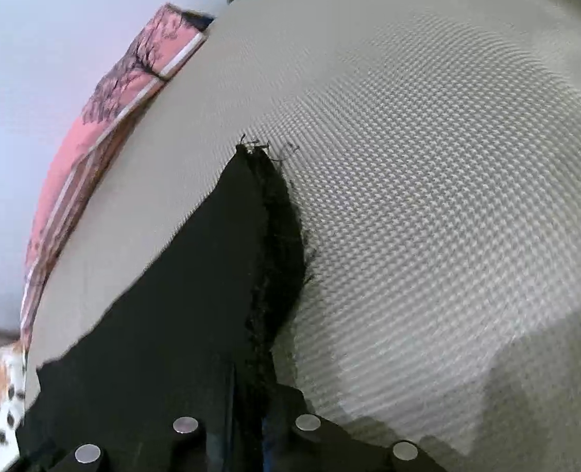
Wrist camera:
Q1. Is the pants at (192,322) farther from the camera than the mat at (450,219)? Return a boolean.
A1. True

Q2. How far away from the viewer does the spot at pixel (415,289) sit?
A2. 0.099 m

Q3. I'd like the distance from the camera to the spot at pixel (439,252).
A3. 0.098 m

Q4. In the actual world, the mat at (450,219) is how far from the spot at pixel (251,229)?
A4. 0.090 m

Q5. If I'm looking through this camera, how far away is the spot at pixel (251,229)?
A5. 0.150 m

Q6. Looking at this photo, is the spot at pixel (202,137) or the spot at pixel (358,471) farther from where the picture was taken?
A6. The spot at pixel (202,137)

